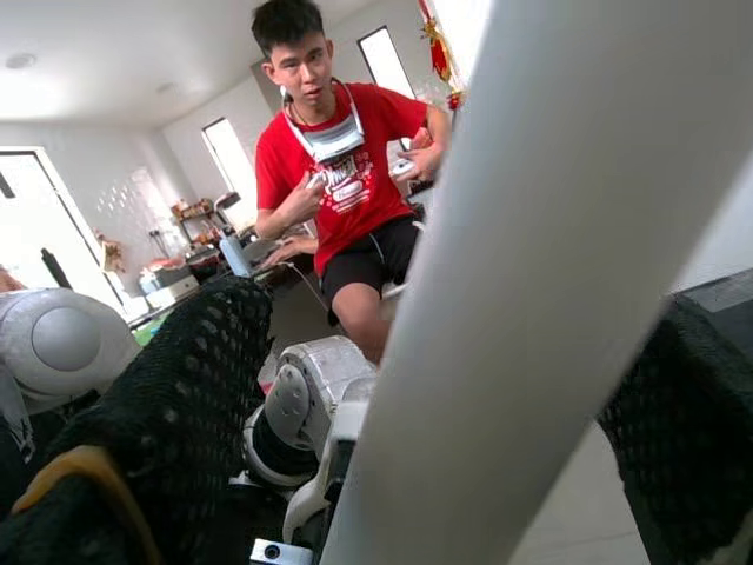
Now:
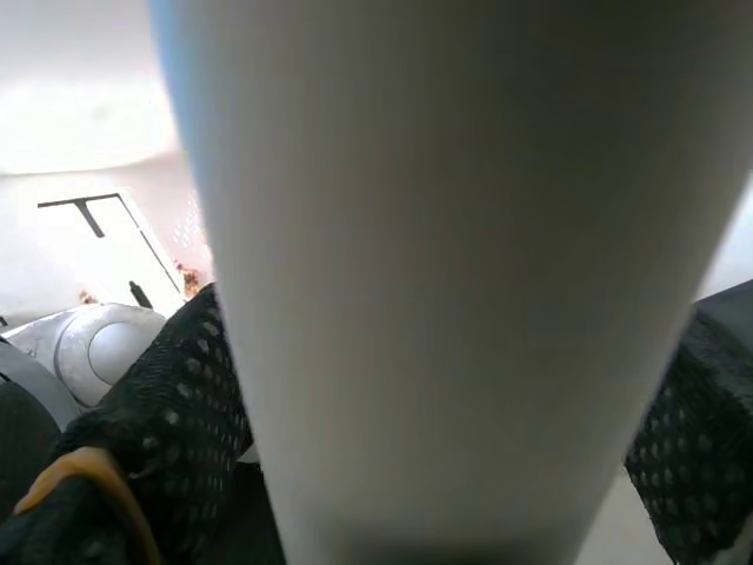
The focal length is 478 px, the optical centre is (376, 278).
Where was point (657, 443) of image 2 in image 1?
on the gripper
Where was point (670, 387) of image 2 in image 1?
on the gripper
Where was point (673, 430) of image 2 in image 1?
on the gripper
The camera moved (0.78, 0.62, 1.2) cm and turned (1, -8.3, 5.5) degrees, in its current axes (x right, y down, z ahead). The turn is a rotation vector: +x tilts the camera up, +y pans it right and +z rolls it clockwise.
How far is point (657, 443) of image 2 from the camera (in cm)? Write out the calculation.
In image 1: it moves with the camera, so can't triangulate
Estimated depth ~ 6.5 cm
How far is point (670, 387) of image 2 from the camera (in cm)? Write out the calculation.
In image 1: it moves with the camera, so can't triangulate
Estimated depth ~ 6.3 cm
